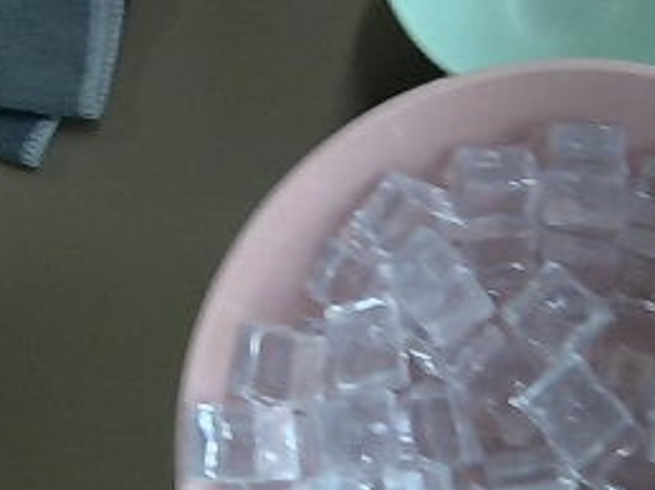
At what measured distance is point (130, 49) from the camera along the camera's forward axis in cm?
44.0

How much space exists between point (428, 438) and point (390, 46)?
15.3 centimetres

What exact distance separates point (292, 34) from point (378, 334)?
14.8 centimetres

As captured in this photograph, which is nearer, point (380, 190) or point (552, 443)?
point (380, 190)

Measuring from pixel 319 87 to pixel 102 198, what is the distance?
0.293ft

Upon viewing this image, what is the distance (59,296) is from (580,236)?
0.631 ft

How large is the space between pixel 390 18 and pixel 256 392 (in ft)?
0.58

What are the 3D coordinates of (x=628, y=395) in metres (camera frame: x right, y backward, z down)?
(0.088, -0.342, 0.044)

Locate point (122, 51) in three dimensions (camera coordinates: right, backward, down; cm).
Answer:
(-7.7, -44.0, -7.3)

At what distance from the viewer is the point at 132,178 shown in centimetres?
42.8

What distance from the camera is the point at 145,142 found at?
430mm

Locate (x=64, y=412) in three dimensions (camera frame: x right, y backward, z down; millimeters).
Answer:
(-93, -413, 59)

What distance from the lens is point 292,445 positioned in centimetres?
30.8

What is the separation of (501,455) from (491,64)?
13.4 centimetres

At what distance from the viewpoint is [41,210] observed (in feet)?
1.41

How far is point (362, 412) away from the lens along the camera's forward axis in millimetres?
328

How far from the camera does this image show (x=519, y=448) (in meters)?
0.34

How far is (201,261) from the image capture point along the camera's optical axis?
1.367 feet

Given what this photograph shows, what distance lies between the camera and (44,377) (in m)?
0.42
